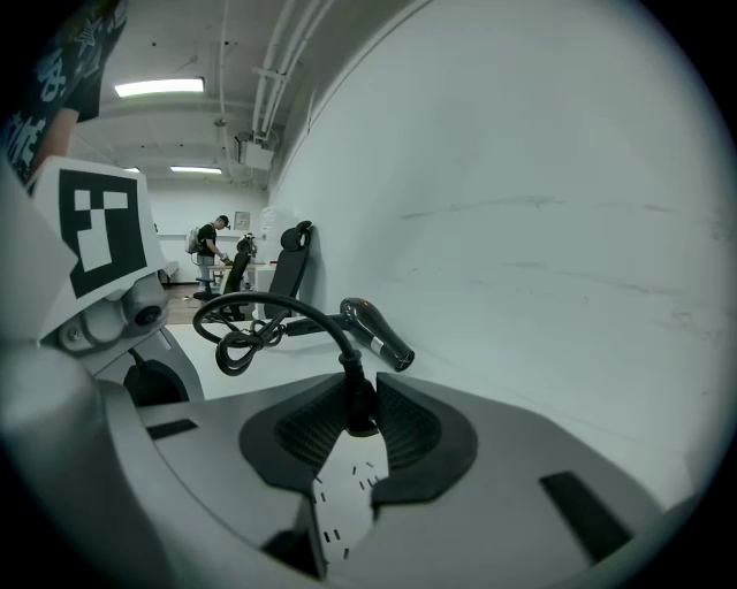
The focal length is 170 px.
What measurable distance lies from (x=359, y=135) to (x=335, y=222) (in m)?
0.389

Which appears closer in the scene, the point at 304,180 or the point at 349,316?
the point at 349,316

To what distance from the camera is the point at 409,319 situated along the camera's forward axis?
16.38 inches

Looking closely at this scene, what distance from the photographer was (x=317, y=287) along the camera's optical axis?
920 mm

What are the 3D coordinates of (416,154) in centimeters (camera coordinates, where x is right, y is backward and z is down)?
(12.4, -36.9, -34.9)

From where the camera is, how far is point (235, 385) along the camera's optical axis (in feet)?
0.662

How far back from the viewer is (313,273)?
96.0cm

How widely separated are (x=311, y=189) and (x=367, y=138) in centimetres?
64.6

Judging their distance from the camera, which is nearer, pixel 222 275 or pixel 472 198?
pixel 472 198

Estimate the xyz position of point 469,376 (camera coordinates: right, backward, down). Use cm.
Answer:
(18.5, -27.3, 15.7)

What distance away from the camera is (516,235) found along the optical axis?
0.731 ft

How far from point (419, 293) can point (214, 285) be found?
2.590 metres

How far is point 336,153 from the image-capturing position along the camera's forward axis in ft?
2.421

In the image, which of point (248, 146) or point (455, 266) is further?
point (248, 146)

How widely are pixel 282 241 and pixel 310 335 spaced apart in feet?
2.919

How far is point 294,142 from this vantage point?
167.2cm

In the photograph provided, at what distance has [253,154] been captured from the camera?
2.517m

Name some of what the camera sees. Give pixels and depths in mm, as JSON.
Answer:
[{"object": "black plug", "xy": [358, 404], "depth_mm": 100}]
